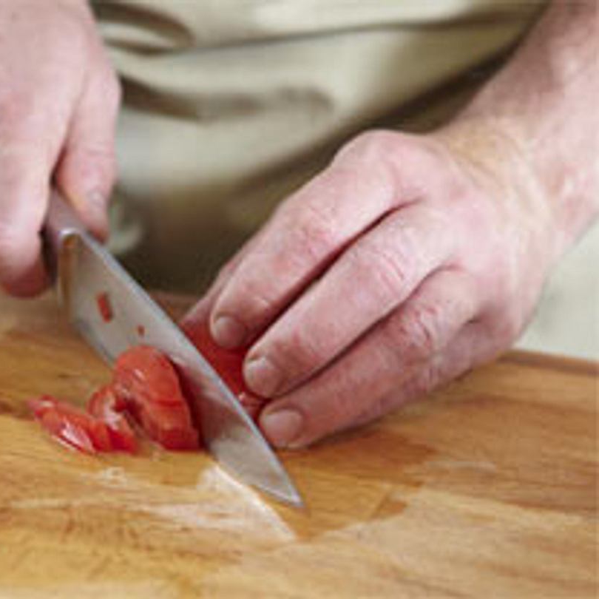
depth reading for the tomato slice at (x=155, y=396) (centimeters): 74.7
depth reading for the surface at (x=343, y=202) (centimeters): 75.3
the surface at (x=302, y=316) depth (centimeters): 73.6
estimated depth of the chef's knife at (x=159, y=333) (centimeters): 76.0
